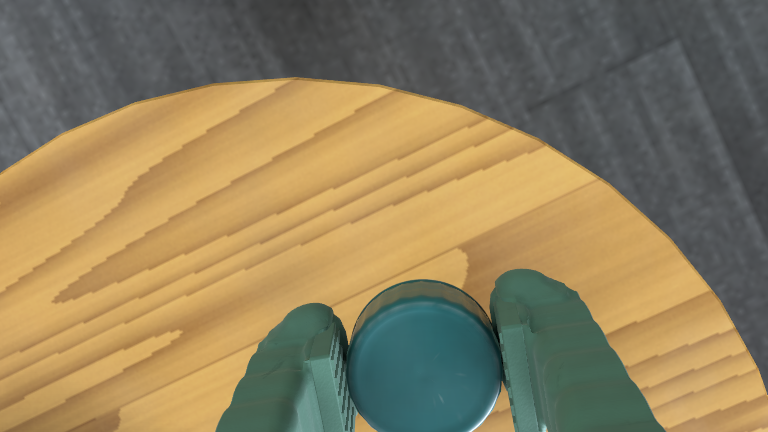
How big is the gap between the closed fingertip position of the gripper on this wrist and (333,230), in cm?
11.5

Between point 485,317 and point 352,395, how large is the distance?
0.154ft

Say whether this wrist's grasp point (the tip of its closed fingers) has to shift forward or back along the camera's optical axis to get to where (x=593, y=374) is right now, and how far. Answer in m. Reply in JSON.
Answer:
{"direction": "back", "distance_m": 0.073}

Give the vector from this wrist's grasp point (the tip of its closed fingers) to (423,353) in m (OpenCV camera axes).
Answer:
(-0.001, -0.003, -0.018)

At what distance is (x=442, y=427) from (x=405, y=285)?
0.04 meters

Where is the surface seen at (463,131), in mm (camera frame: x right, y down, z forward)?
(36, -38, 323)

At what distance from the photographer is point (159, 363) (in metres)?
0.35

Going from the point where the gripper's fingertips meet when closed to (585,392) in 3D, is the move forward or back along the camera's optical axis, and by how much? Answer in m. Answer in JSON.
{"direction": "back", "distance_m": 0.082}

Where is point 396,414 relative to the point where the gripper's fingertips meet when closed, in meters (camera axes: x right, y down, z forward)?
(-0.009, 0.015, -0.014)

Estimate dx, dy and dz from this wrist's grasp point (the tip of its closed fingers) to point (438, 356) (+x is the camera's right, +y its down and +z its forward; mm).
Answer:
(4, -3, -18)

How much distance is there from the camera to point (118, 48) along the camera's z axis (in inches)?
32.39

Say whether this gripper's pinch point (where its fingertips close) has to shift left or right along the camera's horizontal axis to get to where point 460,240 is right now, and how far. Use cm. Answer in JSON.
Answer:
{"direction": "right", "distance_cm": 2.3}

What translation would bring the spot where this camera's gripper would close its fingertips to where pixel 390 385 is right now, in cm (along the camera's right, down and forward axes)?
(-1.0, 0.6, -1.6)

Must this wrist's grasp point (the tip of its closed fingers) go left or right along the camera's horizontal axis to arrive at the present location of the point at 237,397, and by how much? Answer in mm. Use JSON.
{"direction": "left", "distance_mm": 49}

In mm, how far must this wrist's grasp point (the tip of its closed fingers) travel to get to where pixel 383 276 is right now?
107

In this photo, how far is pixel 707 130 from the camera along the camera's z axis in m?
0.81

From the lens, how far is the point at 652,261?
12.90 inches

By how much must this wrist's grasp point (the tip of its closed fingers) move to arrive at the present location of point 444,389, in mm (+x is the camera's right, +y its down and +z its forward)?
(5, 7, -17)

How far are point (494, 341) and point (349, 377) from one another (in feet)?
0.14

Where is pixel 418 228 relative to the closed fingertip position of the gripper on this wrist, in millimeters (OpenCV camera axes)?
(3, -38, 101)
